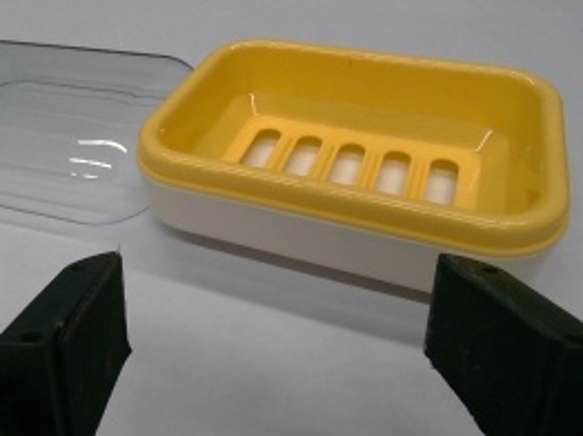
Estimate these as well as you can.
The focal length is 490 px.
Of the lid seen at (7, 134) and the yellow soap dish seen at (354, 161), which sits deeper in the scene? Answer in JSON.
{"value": "lid"}
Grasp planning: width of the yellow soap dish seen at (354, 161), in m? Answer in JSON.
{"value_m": 0.123}
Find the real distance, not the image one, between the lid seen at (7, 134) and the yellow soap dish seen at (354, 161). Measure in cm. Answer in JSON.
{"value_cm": 16.2}
